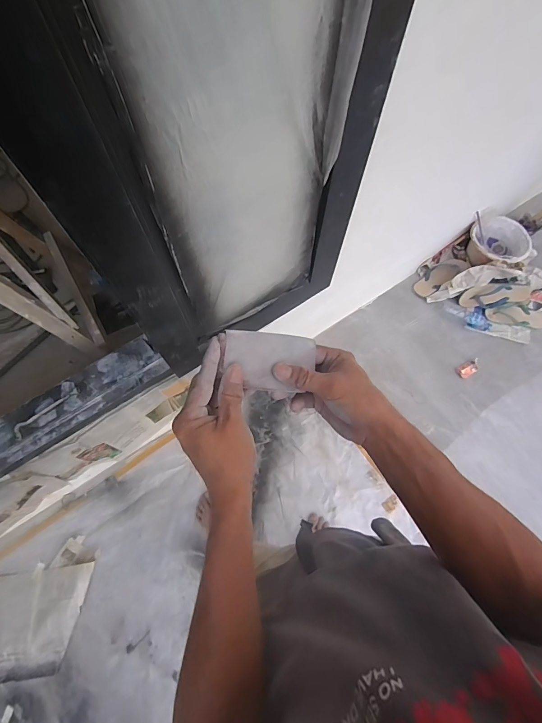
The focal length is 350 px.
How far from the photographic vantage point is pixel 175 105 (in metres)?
0.41

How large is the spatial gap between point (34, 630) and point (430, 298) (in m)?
1.92

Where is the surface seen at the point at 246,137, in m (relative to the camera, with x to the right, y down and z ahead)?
(-0.035, -0.322, 0.506)

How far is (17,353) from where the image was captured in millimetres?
1438

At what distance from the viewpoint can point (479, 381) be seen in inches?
58.14

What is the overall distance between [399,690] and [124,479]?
129.7cm

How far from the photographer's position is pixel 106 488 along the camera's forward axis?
4.278 ft

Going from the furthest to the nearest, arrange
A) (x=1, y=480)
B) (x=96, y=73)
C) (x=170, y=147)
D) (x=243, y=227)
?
1. (x=1, y=480)
2. (x=243, y=227)
3. (x=170, y=147)
4. (x=96, y=73)

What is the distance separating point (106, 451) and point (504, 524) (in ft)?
3.65

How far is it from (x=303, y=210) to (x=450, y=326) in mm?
1097

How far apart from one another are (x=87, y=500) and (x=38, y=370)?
56.4 centimetres

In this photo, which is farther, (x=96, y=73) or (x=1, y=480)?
(x=1, y=480)

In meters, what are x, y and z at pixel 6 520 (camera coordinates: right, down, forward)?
(-0.823, 0.495, 1.092)

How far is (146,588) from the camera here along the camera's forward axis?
1209 millimetres

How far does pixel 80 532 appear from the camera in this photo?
4.142ft

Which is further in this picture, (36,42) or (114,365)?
(114,365)

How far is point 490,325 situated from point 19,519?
6.332ft

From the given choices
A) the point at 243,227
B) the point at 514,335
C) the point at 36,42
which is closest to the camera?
the point at 36,42

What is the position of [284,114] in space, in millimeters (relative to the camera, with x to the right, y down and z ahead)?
(20, -349, 498)

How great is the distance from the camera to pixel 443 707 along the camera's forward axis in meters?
0.21

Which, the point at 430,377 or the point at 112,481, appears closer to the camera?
the point at 112,481

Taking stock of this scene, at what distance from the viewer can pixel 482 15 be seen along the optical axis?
4.847ft

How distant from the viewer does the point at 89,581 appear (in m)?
1.18
